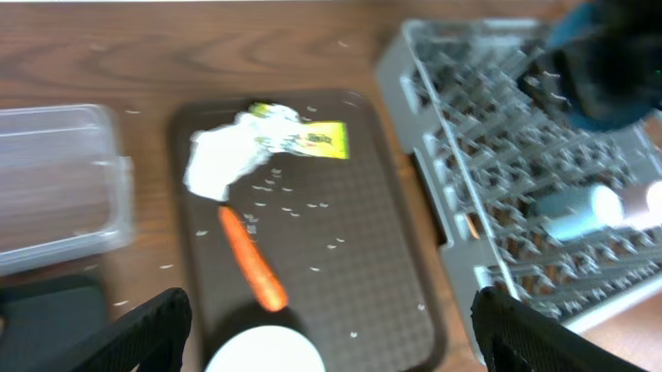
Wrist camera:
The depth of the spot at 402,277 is 17.9 inches.
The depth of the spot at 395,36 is 23.7 inches.
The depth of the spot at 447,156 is 17.7 inches.
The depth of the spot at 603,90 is 10.8 inches.
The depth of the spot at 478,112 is 22.9 inches.
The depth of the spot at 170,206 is 15.7 inches.
